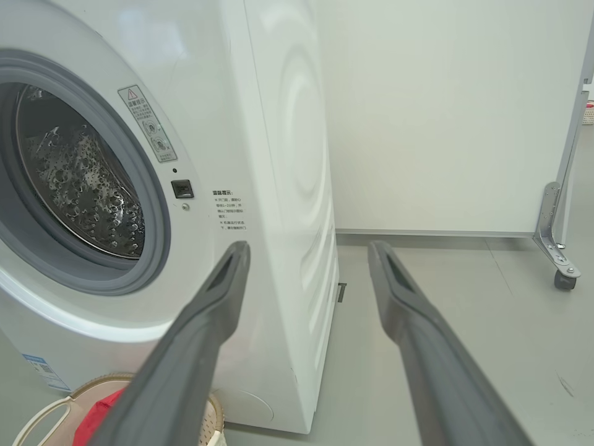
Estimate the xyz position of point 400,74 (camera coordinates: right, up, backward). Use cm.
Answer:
(25.2, 36.8, -77.3)

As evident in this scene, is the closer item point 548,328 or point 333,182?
point 548,328

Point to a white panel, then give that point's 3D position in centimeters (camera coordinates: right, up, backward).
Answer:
[446, 124], at (38.2, 25.4, -79.9)

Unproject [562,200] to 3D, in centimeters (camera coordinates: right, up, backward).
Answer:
(72.2, 6.3, -81.6)

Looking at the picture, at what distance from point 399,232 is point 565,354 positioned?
19.73 inches

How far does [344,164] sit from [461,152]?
0.312m

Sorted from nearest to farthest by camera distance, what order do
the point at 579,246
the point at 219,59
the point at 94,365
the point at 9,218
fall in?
the point at 219,59 < the point at 9,218 < the point at 94,365 < the point at 579,246

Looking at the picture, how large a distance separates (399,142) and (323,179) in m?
0.316

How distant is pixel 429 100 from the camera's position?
0.784 metres

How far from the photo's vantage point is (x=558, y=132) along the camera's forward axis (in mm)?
745

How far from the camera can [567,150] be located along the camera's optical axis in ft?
2.493

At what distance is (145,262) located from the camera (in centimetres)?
39.1

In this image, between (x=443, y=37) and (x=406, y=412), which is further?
(x=443, y=37)

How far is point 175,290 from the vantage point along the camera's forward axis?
0.407 meters

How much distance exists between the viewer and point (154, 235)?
0.364m

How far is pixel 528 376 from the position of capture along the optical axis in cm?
55.0

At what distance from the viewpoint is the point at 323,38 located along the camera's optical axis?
777 millimetres

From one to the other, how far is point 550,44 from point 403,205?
483 mm
